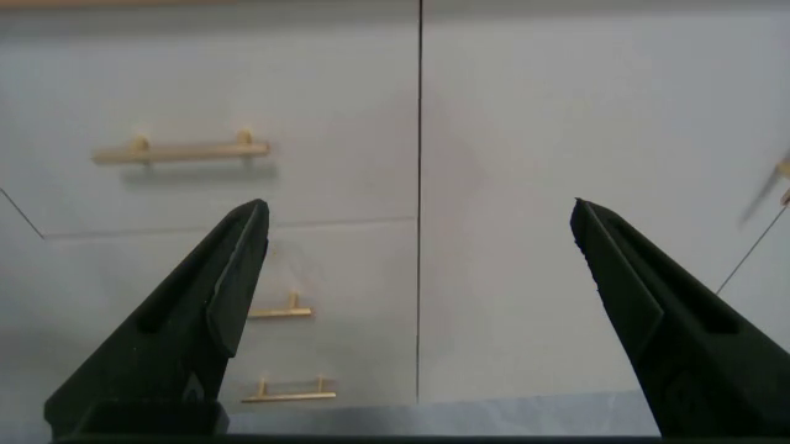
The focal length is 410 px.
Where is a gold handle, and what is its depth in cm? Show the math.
Location: (136, 154)
Edges: (94, 153), (265, 143)
Size in pixels = sqrt((265 - 94)^2 + (153 - 143)^2) = 171 px
Physical size: about 13.9 cm
Distance from the camera = focal length * physical size / size in pixels = 410 * 13.9 / 171 = 33.3 cm
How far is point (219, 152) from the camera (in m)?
0.330
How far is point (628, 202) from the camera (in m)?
0.416
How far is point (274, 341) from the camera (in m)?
0.563
